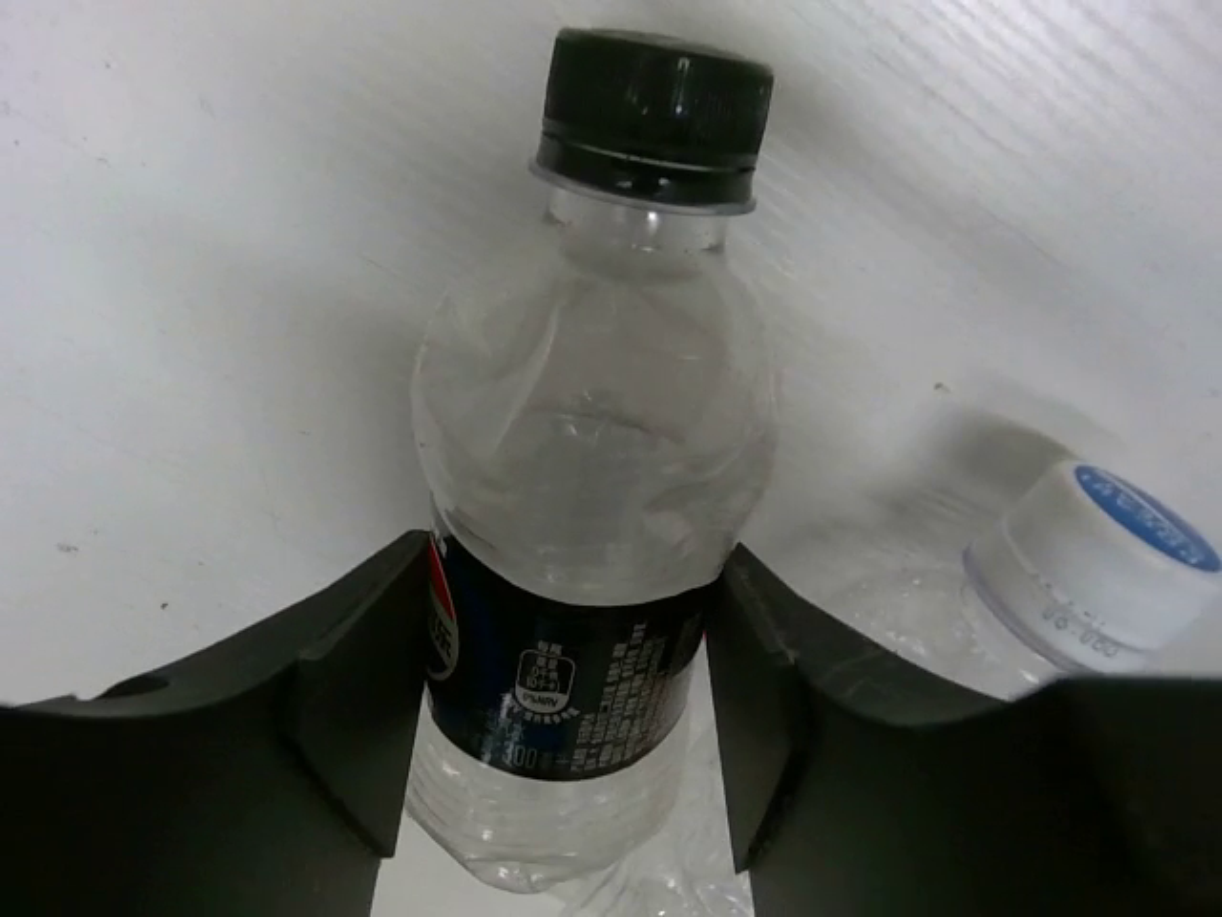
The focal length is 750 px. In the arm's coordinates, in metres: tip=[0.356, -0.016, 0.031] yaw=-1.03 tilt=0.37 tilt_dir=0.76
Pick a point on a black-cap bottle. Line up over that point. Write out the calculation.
Black-cap bottle: at (592, 438)
Spot straight below the gripper: (569, 550)
Error right in the picture ≈ 0.008 m
Error up in the picture ≈ 0.038 m
Picture right, in the arm's axes = (cos(yaw), sin(yaw)) = (cos(-1.03), sin(-1.03)) = (0.515, -0.857)
Picture up, in the arm's axes = (-sin(yaw), cos(yaw)) = (0.857, 0.515)
Move = error right × picture right + error up × picture up = 0.008 × (0.515, -0.857) + 0.038 × (0.857, 0.515) = (0.037, 0.013) m
Goal = tip + move = (0.356, -0.016) + (0.037, 0.013) = (0.393, -0.003) m
Length of the move = √(0.037² + 0.013²) = 0.039 m
Already lined up (within 0.02 m)? 0.039 ≥ 0.02, so no
